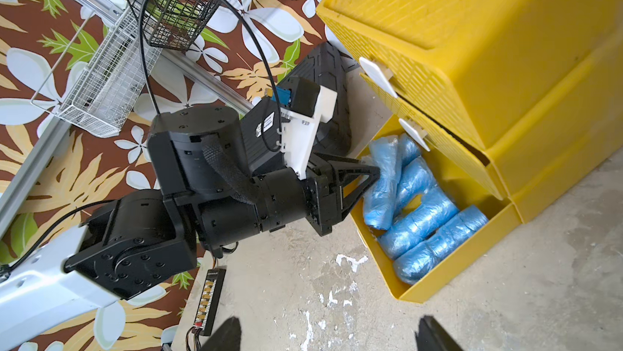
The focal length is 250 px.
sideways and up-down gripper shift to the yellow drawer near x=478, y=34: right: 6.3cm, up: 9.5cm
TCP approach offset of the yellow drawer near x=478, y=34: 5.9cm
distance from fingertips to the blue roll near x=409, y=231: 22.5cm
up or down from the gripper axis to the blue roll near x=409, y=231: down
